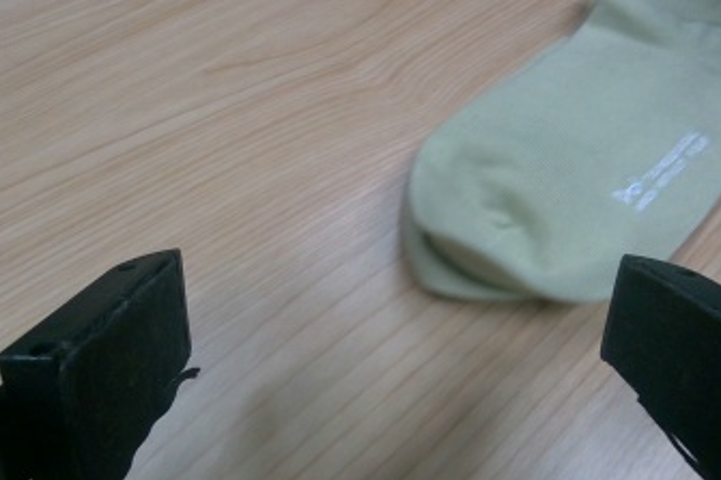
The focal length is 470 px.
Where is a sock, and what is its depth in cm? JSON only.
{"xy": [575, 171], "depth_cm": 15.8}
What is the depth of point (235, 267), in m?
0.140
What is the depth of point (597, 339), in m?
0.132
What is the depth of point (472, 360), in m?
0.128
